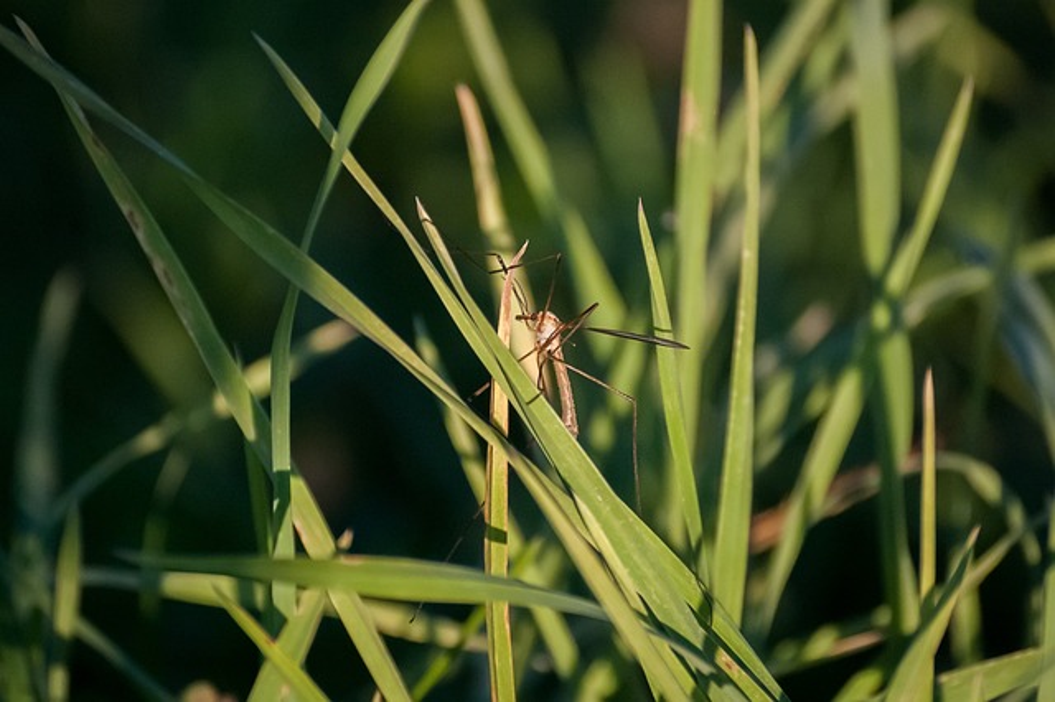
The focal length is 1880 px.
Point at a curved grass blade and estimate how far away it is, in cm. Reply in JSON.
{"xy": [671, 397], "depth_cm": 21.9}
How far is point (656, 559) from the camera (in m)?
0.21
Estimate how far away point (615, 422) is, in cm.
27.1
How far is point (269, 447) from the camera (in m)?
0.21
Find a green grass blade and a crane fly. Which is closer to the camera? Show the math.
Green grass blade: pixel (740, 379), depth ≈ 23.0 cm
Crane fly: pixel (559, 366), depth ≈ 25.4 cm
Compare the depths: 23.0 < 25.4
Closer: green grass blade
